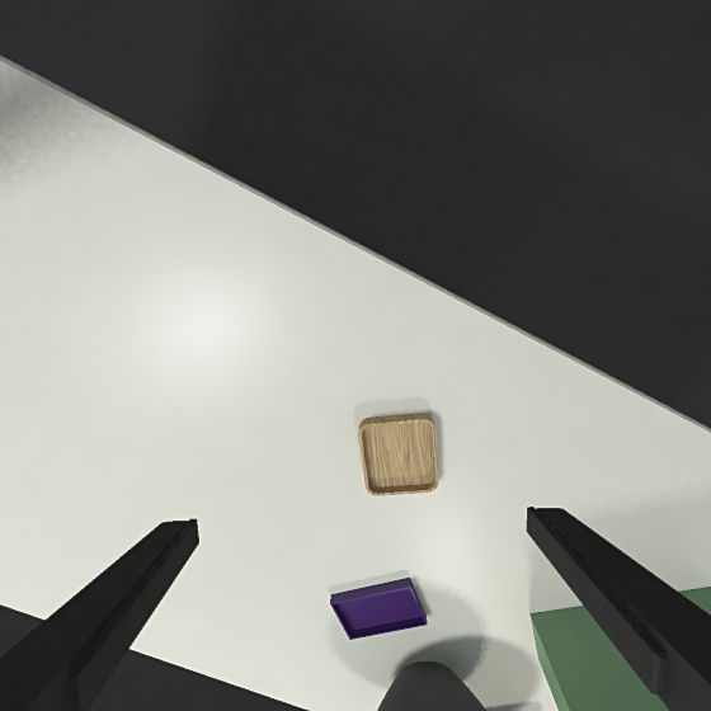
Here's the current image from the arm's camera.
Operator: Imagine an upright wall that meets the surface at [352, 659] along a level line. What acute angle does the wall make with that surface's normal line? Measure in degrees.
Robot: 0
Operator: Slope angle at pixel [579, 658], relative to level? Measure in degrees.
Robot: 90
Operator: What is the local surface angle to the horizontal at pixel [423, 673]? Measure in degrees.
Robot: 54
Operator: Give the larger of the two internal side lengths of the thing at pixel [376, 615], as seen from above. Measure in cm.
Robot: 9
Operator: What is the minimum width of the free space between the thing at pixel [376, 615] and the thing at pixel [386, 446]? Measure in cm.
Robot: 12
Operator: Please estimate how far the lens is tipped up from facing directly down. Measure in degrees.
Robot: 20
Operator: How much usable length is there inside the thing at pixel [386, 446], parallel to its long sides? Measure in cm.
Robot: 7
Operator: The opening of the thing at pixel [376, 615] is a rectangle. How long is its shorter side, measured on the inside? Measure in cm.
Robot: 6
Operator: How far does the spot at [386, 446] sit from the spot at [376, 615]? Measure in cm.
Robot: 23
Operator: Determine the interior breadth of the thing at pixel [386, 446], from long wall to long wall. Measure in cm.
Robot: 6
